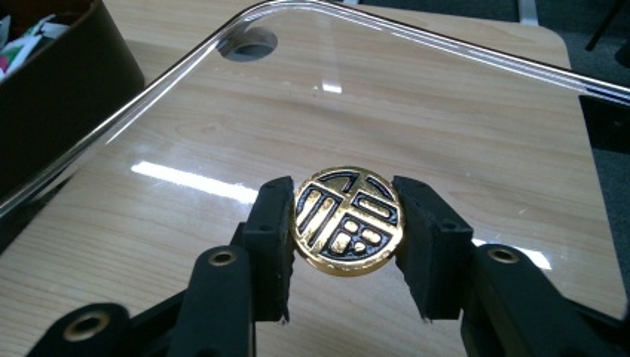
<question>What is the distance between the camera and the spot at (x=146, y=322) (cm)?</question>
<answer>6 cm</answer>
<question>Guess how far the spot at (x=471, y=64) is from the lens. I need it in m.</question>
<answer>0.25 m</answer>
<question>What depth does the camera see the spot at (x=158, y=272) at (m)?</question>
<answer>0.16 m</answer>
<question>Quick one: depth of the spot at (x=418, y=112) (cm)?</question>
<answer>22 cm</answer>
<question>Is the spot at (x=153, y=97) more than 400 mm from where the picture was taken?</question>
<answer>nope</answer>
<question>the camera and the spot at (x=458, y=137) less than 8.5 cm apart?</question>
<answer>nope</answer>
